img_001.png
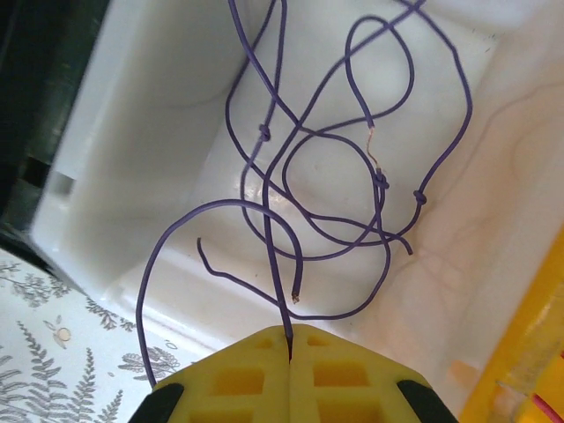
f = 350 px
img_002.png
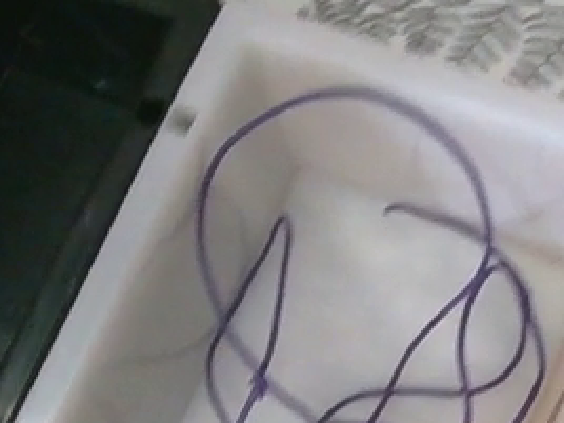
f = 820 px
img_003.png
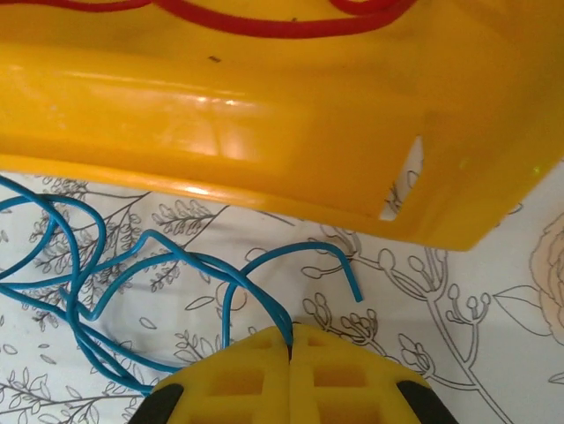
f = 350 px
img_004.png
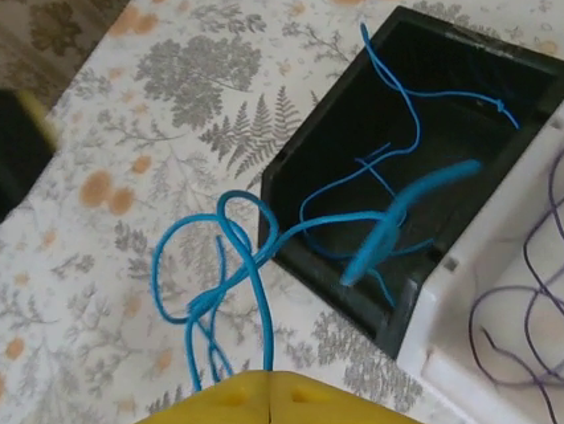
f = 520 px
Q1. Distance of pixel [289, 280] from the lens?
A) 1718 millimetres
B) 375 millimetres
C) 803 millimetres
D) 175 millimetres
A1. B

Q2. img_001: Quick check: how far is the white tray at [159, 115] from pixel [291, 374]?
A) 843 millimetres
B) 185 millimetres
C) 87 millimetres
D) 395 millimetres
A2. C

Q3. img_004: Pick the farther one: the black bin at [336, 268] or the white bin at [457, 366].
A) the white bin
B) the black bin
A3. B

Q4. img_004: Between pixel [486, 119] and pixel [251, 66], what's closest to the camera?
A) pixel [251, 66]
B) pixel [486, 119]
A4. B

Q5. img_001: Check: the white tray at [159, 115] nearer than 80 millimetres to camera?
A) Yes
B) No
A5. B

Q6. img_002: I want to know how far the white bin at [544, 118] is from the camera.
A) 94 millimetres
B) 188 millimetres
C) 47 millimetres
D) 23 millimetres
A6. B

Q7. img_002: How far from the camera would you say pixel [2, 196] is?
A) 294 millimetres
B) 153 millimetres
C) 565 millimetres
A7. A

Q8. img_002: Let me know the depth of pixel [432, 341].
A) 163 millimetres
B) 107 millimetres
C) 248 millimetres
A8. C

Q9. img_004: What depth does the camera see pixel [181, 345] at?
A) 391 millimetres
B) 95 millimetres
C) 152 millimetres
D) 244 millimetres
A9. A

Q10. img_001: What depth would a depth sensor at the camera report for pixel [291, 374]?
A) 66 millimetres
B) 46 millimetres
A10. A

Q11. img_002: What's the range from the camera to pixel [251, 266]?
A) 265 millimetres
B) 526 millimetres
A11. A

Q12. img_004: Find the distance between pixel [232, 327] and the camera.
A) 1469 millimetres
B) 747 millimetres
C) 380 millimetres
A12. C

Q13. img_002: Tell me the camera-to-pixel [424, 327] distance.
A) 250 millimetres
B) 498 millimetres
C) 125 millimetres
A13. A

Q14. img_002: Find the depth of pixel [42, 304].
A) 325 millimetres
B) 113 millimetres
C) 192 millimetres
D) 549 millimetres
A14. C

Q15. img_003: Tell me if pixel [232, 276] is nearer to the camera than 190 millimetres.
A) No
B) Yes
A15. B

